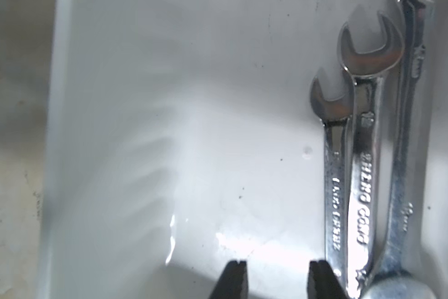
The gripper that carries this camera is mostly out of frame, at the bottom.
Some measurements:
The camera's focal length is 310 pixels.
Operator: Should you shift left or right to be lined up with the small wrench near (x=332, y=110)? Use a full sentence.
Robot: Relative to the gripper, the small wrench near (x=332, y=110) is on the right.
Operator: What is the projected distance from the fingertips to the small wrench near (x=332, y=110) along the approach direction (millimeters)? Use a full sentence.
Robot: Moving straight along its axis, the tool tip reaches the level of the small wrench near (x=332, y=110) after 62 mm.
